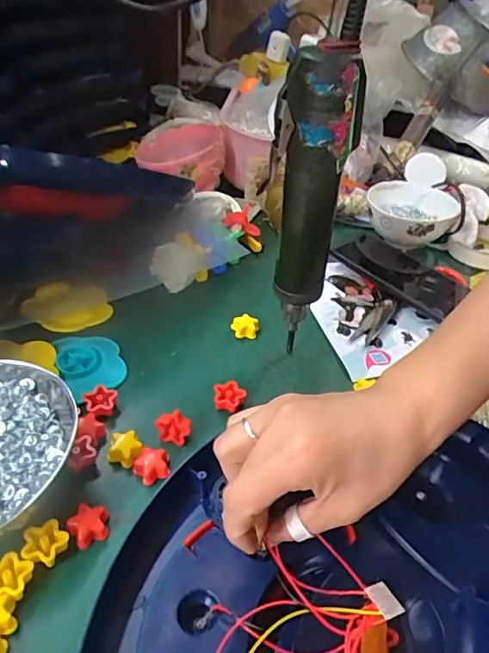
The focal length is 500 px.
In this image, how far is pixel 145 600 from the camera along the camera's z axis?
26.8 cm

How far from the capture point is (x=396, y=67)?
2.914 feet

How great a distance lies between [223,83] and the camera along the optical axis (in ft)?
3.113

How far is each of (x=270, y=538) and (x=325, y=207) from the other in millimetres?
225

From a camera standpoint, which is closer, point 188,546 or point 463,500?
point 188,546

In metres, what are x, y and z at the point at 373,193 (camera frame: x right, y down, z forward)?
(0.167, -0.172, 0.644)

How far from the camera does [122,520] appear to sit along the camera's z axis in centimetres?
33.1

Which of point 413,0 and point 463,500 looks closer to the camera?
point 463,500

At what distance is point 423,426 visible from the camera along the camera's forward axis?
10.57 inches

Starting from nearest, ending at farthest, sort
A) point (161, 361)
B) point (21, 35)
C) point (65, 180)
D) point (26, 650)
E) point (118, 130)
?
point (26, 650) → point (65, 180) → point (161, 361) → point (21, 35) → point (118, 130)

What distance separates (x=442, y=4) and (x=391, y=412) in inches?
60.40

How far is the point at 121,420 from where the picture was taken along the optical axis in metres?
0.401

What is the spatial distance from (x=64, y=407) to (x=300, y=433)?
0.194m

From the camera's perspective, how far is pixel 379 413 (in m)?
0.267

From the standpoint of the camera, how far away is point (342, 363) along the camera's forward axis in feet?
1.501

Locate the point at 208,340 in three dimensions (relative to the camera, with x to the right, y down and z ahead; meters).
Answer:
(-0.034, 0.014, 0.478)

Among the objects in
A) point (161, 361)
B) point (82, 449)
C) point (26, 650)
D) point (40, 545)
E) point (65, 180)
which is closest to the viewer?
point (26, 650)

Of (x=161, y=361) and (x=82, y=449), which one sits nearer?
(x=82, y=449)

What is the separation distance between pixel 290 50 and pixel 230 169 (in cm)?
30.5

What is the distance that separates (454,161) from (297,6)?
448 millimetres

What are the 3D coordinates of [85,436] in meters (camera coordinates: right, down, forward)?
(-0.116, 0.080, 0.364)

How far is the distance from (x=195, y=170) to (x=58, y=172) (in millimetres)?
266

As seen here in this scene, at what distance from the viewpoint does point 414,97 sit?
33.61 inches
